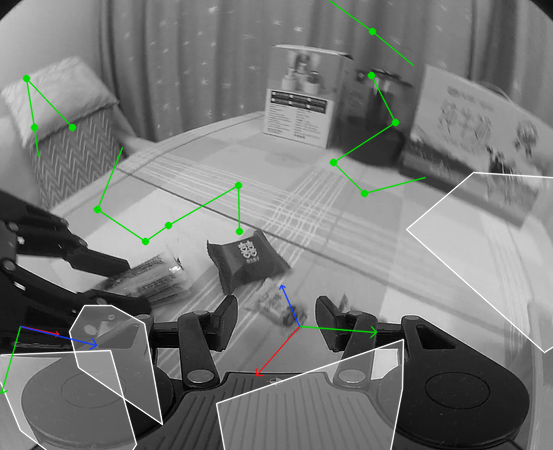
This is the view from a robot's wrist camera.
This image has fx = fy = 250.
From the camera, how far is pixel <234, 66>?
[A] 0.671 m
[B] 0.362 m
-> [A]
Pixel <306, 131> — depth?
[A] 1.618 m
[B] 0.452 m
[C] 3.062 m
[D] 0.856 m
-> [B]
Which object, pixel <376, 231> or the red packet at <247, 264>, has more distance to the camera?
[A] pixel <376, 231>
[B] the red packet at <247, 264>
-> [A]
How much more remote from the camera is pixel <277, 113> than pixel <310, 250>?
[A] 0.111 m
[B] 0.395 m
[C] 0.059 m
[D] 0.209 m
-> [D]
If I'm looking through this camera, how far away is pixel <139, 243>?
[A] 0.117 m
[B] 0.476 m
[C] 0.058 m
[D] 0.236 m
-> [D]
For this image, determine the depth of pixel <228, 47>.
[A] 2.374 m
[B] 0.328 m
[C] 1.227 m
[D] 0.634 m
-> [D]
